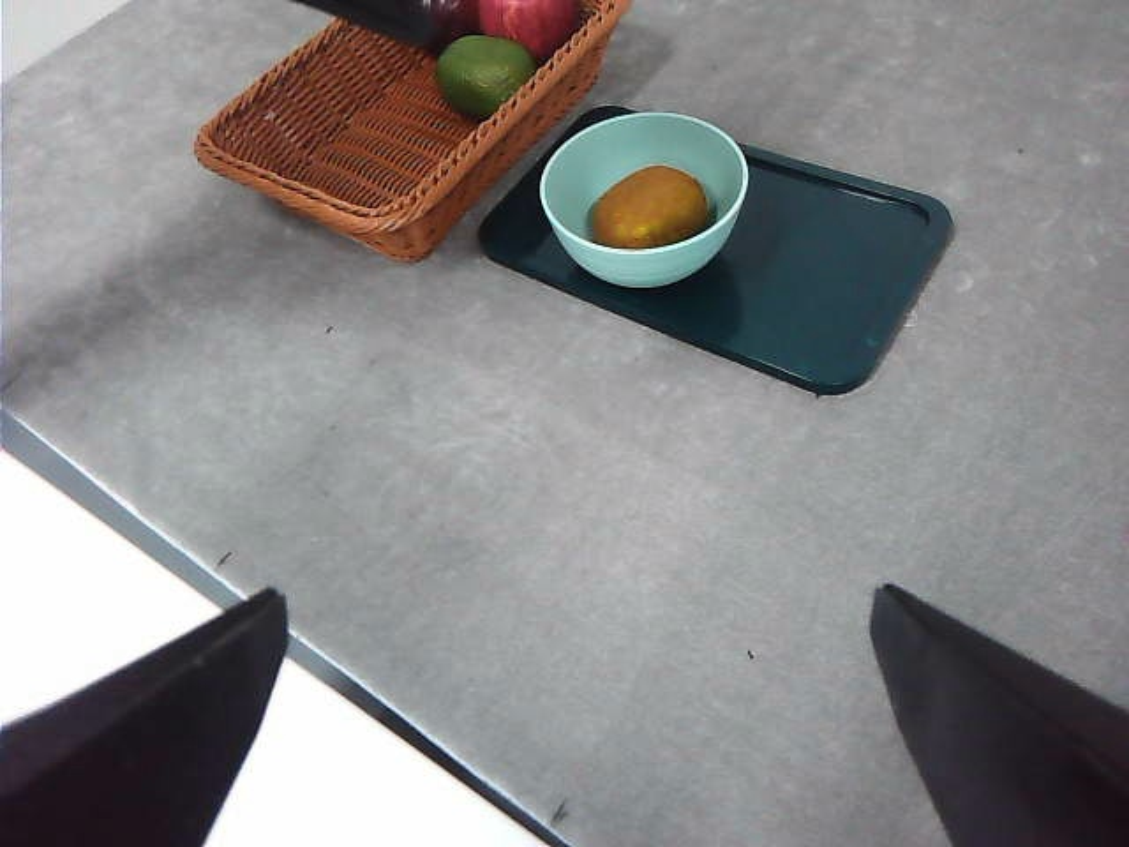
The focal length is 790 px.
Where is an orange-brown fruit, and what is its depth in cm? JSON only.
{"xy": [650, 207], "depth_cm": 46.3}
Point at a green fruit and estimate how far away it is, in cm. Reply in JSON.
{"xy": [482, 74], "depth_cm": 54.1}
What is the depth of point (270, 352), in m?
0.499
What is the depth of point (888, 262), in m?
0.474
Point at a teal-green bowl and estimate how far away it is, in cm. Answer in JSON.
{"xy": [574, 184], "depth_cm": 49.2}
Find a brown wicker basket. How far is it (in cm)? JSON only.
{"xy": [353, 142], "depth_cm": 59.1}
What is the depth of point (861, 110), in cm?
55.5
